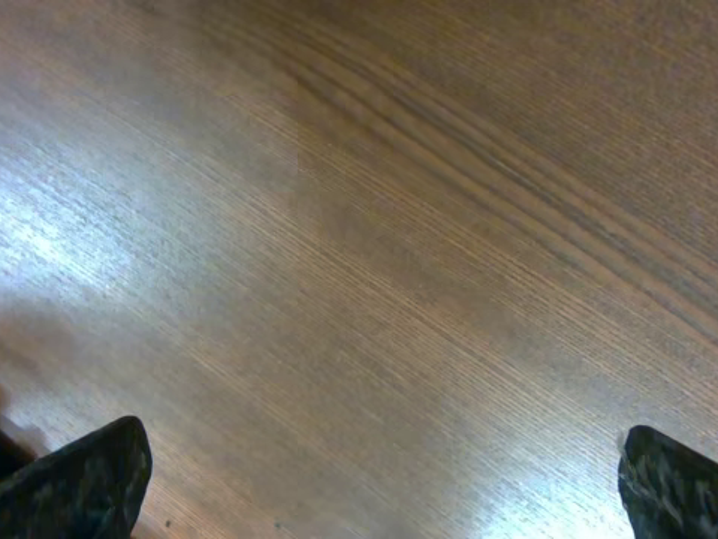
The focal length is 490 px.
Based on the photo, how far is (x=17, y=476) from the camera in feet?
0.234

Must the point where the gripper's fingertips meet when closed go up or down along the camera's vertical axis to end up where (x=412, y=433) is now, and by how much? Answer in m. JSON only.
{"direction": "down", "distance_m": 0.058}

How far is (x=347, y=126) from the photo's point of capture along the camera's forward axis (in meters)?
0.265

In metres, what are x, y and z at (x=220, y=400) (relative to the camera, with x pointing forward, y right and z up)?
(0.308, -0.085, -0.082)

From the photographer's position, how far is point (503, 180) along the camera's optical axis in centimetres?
24.4

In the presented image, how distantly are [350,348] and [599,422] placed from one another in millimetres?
138

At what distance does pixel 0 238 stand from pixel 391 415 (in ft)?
0.953

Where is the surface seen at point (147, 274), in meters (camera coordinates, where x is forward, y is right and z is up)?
(0.313, -0.132, -0.003)

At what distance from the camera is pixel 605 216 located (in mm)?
231

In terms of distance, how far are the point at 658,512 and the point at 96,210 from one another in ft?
1.094

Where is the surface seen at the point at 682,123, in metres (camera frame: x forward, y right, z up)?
(0.217, 0.152, 0.069)

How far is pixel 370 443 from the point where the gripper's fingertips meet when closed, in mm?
198

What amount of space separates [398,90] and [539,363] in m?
0.161

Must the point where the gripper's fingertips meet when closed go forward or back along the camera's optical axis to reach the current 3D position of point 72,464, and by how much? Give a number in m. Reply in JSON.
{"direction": "back", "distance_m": 0.019}

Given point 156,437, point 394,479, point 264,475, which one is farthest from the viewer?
point 156,437

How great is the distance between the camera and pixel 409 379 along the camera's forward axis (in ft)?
0.887

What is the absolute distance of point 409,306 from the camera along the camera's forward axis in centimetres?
26.6

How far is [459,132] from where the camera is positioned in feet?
0.812

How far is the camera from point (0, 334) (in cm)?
35.5

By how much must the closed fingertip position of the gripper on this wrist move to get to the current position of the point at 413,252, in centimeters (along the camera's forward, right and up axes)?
(16.7, 2.4, 4.4)

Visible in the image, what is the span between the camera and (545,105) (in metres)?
0.234

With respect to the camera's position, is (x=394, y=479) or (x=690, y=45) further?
(x=394, y=479)

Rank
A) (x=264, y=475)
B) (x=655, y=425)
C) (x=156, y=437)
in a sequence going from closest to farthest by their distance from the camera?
(x=655, y=425) → (x=264, y=475) → (x=156, y=437)

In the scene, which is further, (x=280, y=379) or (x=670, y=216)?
(x=280, y=379)

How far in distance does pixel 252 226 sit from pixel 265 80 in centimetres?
8.3

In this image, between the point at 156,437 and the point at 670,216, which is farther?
the point at 156,437

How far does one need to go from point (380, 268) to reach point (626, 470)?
186 millimetres
